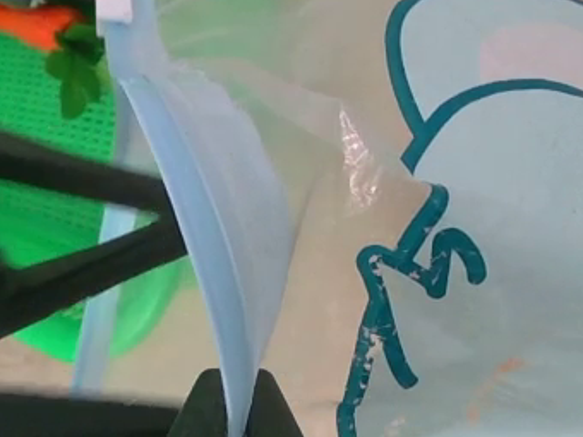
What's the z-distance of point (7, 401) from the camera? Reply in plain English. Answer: Measured from the camera, point (7, 401) is 9.4 cm away.
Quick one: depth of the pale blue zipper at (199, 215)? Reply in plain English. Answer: The camera sees the pale blue zipper at (199, 215) at a depth of 10.4 cm.
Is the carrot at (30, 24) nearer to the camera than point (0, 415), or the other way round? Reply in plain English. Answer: Of the two, point (0, 415) and the carrot at (30, 24), the one nearest the camera is point (0, 415).
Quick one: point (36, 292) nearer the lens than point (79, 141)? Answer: Yes
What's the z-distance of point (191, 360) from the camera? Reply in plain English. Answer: In camera coordinates, point (191, 360) has a depth of 40.5 cm.
